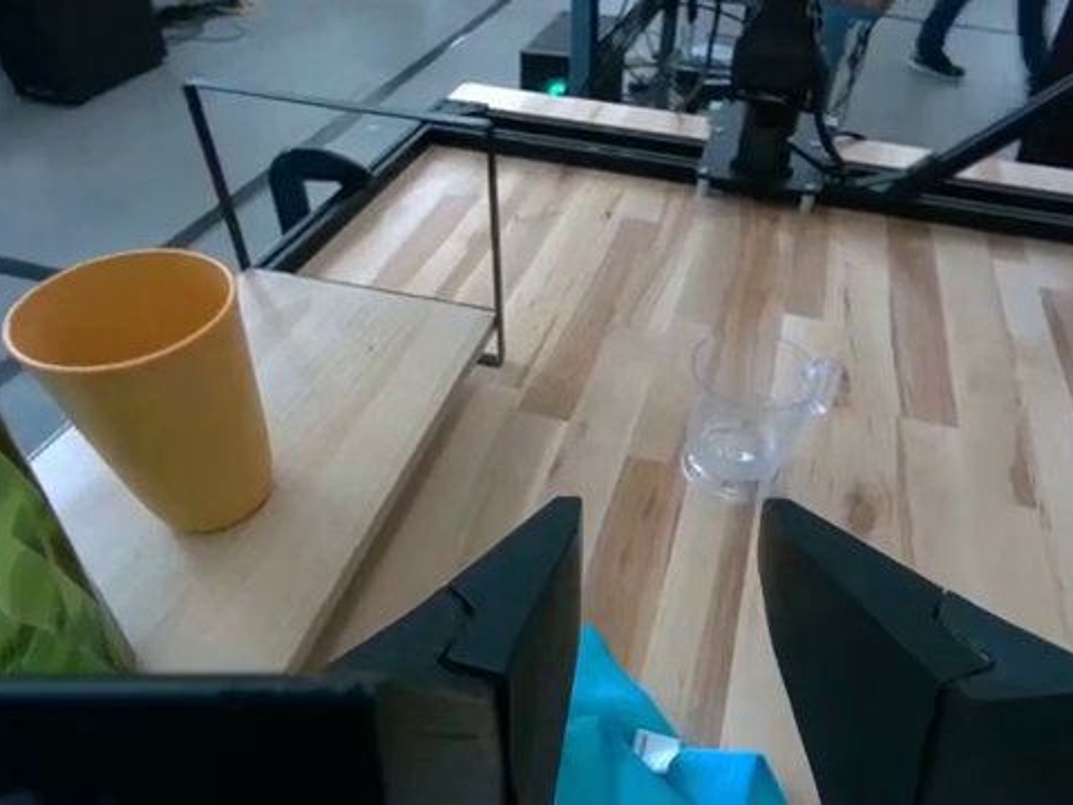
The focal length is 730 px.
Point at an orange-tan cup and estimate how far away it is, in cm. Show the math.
Pixel: (124, 332)
Edge pixels: (78, 264), (271, 486)
Apparent size = sqrt((271 - 78)^2 + (486 - 264)^2) = 294 px
Real size ≈ 13.4 cm
Depth = focal length * real size / apparent size = 730 * 13.4 / 294 = 33.3 cm
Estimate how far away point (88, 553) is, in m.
0.358
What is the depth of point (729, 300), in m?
0.628
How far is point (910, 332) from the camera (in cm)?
60.9
